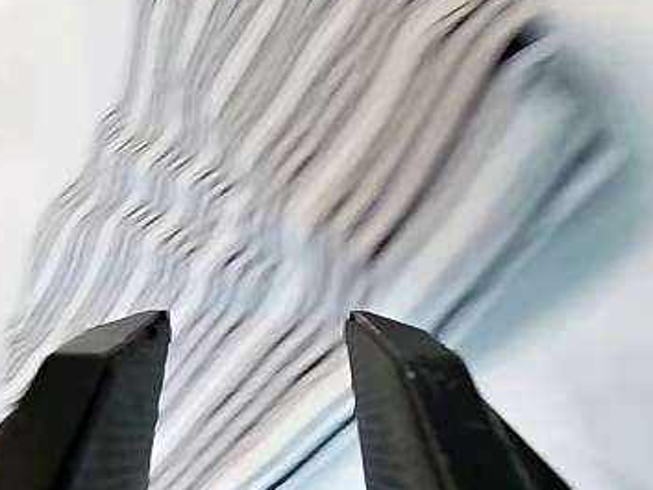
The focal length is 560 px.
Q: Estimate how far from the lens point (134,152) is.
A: 0.260 metres
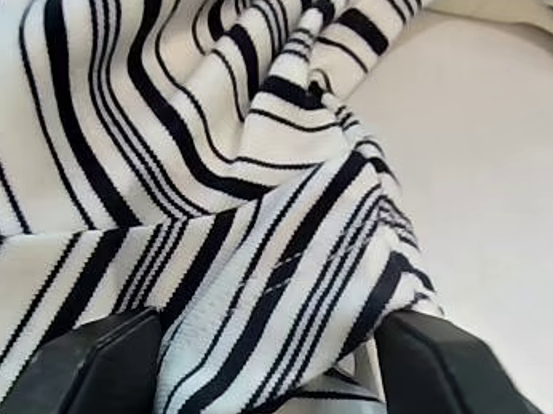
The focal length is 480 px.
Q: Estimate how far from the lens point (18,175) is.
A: 0.106 metres
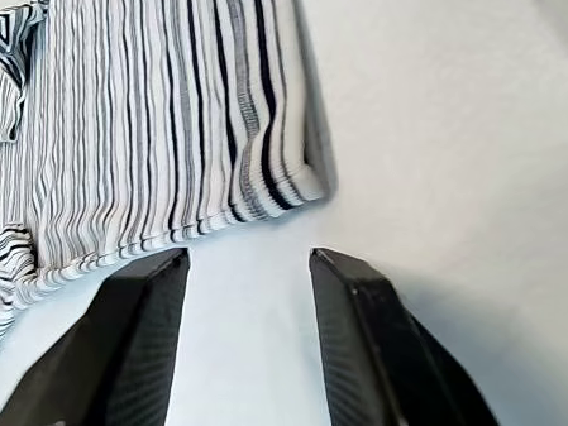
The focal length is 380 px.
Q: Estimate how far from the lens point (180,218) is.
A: 0.147 metres
